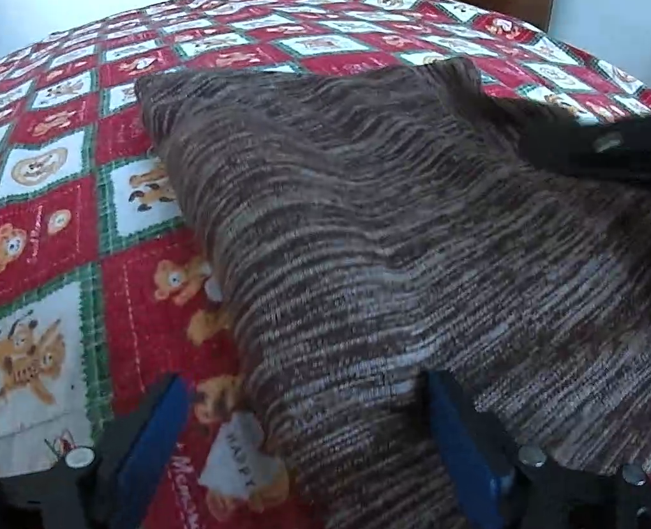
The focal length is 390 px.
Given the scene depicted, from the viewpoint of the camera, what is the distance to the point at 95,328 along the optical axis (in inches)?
5.73

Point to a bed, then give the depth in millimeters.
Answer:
(13, 237), 185 millimeters

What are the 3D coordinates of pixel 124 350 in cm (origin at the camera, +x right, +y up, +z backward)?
(-8.1, -3.4, -14.0)

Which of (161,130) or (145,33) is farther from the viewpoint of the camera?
(145,33)

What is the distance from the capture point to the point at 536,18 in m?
1.680

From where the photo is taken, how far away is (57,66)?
1.427 ft

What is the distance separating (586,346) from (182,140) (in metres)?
0.179

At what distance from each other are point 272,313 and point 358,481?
52 millimetres

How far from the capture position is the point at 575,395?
102 mm

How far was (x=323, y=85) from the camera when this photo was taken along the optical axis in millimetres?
200

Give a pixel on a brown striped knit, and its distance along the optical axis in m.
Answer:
(409,237), 0.139 m

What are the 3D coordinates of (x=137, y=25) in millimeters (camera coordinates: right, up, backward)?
(-360, 476, -600)

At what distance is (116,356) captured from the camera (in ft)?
0.450

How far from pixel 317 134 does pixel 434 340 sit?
11.0 centimetres

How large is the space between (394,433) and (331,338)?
0.031 metres

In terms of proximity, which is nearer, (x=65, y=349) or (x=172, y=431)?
(x=172, y=431)

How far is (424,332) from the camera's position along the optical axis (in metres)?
0.114

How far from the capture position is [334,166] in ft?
0.526

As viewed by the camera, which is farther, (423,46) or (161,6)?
(161,6)
